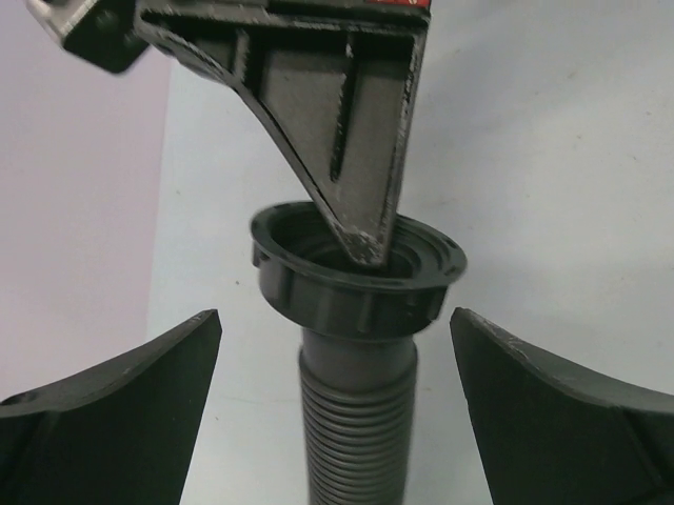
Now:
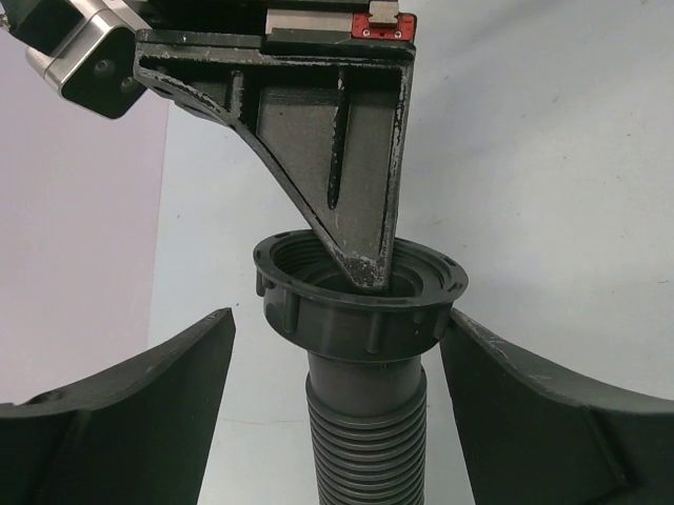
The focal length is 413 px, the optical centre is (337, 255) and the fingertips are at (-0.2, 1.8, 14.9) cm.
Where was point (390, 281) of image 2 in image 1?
[389, 258]
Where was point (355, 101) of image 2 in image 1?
[364, 69]
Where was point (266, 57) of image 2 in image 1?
[273, 17]
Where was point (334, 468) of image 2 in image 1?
[324, 440]
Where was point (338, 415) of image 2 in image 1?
[330, 389]
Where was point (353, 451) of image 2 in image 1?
[343, 425]
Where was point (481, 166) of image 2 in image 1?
[491, 144]
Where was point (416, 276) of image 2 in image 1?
[415, 255]
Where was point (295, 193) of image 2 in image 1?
[297, 163]
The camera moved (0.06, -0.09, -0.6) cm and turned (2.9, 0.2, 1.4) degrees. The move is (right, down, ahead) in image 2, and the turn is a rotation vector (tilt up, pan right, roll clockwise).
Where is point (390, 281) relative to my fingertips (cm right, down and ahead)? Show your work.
In image 1: (389, 258)
Lens distortion: small
Corrected for the turn = (389, 258) rotated by (-2.9, -0.2, -1.4) degrees = (388, 278)
Disparity in y = 278 - 281 = -3 px, too small to triangulate
Depth ≈ 14.8 cm
Right of the camera = (x - centre x) · depth / focal length = (390 - 337) · 14.8 / 413 = 1.9 cm
Down from the camera = (y - centre y) · depth / focal length = (281 - 255) · 14.8 / 413 = 0.9 cm
Offset = (right, down, depth) - fingertips = (1.9, 0.9, 14.8) - (-0.2, 1.8, 14.9) = (2.1, -0.9, -0.1) cm
Would the fingertips close on that exact spot? maybe
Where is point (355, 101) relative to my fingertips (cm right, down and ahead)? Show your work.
In image 1: (364, 69)
Lens distortion: small
Corrected for the turn = (364, 69) rotated by (-2.9, -0.2, -1.4) degrees = (358, 93)
Disparity in y = 93 - 101 = -8 px, too small to triangulate
Depth ≈ 13.6 cm
Right of the camera = (x - centre x) · depth / focal length = (355 - 337) · 13.6 / 413 = 0.6 cm
Down from the camera = (y - centre y) · depth / focal length = (101 - 255) · 13.6 / 413 = -5.1 cm
Offset = (right, down, depth) - fingertips = (0.6, -5.1, 13.6) - (-0.2, 1.8, 14.9) = (0.8, -6.9, -1.3) cm
Would the fingertips close on that exact spot? no
